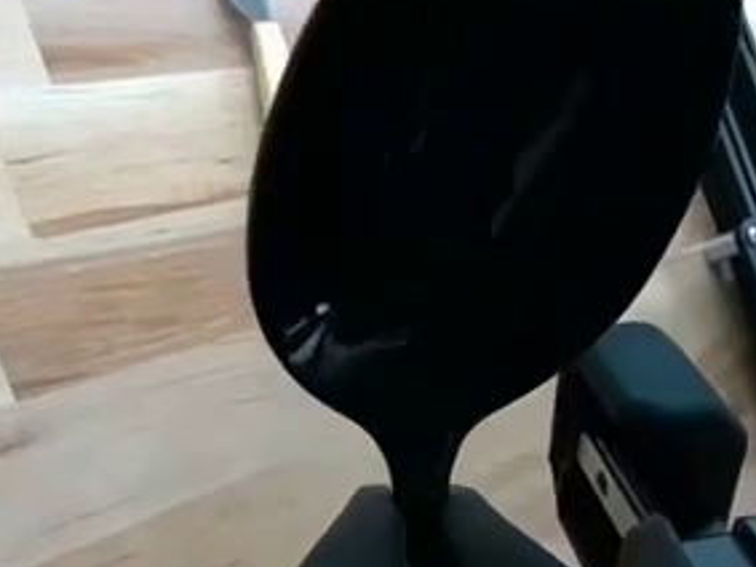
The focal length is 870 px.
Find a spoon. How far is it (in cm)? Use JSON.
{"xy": [490, 164], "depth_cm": 9.6}
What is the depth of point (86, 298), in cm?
26.0
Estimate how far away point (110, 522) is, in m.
0.250
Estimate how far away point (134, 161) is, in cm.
27.8
